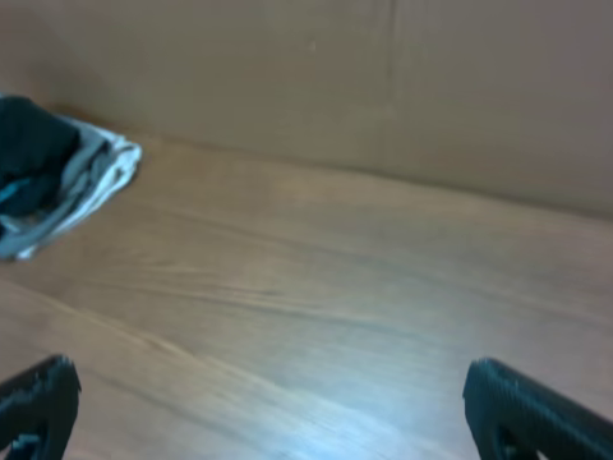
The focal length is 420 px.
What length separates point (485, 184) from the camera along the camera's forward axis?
0.676 metres

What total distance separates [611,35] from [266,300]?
1.660 feet

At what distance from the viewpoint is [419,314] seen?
0.585 m

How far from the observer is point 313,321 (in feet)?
1.934

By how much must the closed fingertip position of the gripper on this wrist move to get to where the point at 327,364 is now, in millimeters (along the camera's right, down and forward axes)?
(35, 144, 460)

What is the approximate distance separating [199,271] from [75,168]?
0.293 meters

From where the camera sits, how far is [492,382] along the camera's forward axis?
8.8 cm

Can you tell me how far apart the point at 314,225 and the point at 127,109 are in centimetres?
44.4

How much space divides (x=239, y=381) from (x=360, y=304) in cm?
19.8

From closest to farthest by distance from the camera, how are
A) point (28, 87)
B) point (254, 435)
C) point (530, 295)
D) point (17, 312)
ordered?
point (254, 435)
point (530, 295)
point (17, 312)
point (28, 87)

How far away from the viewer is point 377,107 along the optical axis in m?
0.607

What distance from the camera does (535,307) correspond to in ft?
1.903

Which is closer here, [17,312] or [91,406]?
[91,406]

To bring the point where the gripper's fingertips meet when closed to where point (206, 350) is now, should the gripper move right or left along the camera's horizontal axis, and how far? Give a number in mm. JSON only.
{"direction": "left", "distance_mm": 134}

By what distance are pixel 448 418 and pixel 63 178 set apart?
2.243 ft

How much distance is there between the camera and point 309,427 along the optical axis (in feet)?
1.683

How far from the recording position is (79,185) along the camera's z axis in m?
0.697

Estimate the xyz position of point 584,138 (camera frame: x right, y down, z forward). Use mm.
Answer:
(355, -117, 559)

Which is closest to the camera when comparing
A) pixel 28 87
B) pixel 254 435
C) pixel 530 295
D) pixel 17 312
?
pixel 254 435

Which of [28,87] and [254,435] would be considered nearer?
[254,435]

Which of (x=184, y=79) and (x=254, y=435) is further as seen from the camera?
(x=184, y=79)

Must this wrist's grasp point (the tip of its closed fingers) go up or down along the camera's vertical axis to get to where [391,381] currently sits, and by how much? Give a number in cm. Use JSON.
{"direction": "down", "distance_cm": 15.8}

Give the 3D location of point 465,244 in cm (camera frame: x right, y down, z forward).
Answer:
(23.5, 2.2, 63.9)

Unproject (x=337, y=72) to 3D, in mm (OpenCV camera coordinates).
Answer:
(42, -216, 572)

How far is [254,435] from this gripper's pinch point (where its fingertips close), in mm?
475

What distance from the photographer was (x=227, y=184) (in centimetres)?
74.2

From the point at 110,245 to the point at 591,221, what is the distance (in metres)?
0.760
